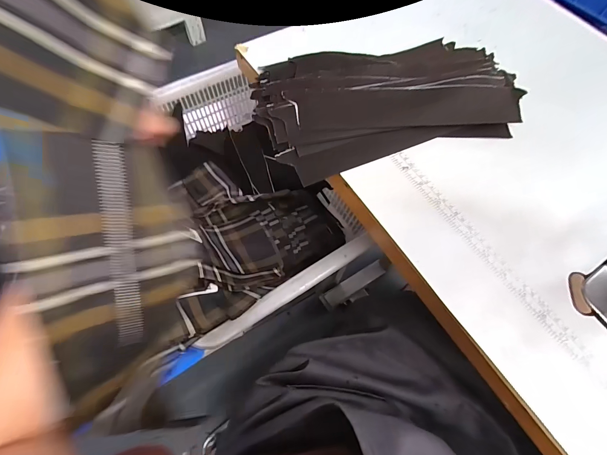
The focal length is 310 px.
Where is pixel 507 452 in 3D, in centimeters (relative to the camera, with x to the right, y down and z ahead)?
(25.6, 28.2, 38.7)

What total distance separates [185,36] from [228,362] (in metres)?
1.527

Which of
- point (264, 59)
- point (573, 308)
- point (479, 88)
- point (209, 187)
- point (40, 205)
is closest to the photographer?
point (40, 205)

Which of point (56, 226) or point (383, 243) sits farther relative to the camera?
point (383, 243)

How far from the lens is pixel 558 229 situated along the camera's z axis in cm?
35.8

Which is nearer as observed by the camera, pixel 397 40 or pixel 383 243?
pixel 383 243

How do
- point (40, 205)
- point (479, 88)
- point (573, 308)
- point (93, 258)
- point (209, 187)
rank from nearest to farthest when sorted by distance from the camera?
point (40, 205), point (93, 258), point (573, 308), point (479, 88), point (209, 187)

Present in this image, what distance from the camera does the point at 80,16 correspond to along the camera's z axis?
0.631ft

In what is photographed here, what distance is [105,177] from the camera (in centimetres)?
21.8

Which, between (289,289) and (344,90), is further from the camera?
(289,289)

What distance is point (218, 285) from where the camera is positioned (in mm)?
408

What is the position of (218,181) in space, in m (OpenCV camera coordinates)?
(-0.158, -0.085, 0.570)

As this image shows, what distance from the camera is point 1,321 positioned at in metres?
0.199

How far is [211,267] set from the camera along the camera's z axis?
0.415 m

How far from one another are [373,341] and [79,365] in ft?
1.066

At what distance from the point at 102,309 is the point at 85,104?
0.145m

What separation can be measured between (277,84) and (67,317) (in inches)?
12.91

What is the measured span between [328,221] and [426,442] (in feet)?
1.335

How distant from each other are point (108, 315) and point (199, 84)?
1.646 ft

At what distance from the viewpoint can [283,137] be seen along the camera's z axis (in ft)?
1.214

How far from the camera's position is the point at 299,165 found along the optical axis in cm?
37.2

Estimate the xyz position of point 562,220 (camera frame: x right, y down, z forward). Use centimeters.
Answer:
(30.6, -0.8, 36.5)

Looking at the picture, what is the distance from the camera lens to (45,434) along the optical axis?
0.208 metres
